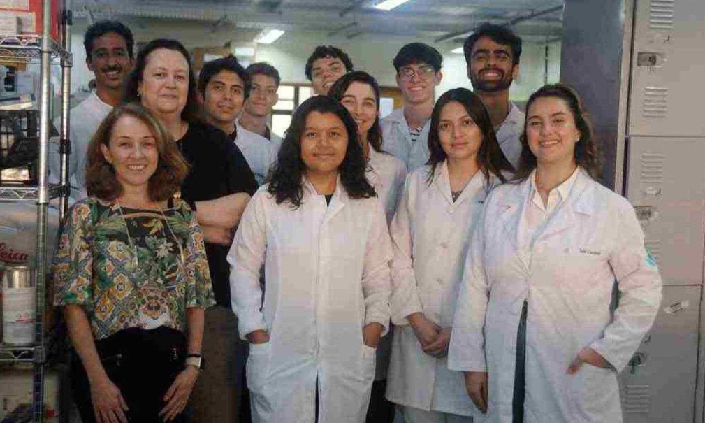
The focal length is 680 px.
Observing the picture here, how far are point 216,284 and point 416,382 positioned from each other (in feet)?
2.63

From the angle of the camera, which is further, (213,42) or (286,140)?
(213,42)

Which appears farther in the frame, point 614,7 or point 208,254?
point 614,7

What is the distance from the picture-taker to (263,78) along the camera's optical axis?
157 inches

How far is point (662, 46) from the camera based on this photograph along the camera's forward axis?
9.26ft

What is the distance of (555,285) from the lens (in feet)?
7.08

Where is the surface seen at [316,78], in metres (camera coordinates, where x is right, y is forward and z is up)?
(-0.20, 3.82, 0.75)

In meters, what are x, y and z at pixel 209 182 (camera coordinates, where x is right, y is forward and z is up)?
(-0.51, 2.41, 0.10)

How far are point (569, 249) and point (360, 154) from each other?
2.57ft

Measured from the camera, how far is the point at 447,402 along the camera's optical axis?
244cm

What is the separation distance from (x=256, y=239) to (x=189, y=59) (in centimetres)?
71

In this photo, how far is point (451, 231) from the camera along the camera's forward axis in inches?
97.6

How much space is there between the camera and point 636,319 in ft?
6.97

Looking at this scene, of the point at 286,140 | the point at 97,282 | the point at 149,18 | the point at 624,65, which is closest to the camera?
the point at 97,282

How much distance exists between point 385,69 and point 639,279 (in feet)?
35.5

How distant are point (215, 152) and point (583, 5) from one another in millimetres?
1842

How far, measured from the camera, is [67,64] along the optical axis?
7.57 ft

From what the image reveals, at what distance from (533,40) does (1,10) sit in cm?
1153

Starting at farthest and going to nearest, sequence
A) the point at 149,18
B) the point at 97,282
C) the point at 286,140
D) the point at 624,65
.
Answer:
the point at 149,18
the point at 624,65
the point at 286,140
the point at 97,282

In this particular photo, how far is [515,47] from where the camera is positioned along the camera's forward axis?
10.7 feet

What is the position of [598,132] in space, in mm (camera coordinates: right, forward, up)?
(1069, 2956, 344)

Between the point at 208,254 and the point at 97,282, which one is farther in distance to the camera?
the point at 208,254

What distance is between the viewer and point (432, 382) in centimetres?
245
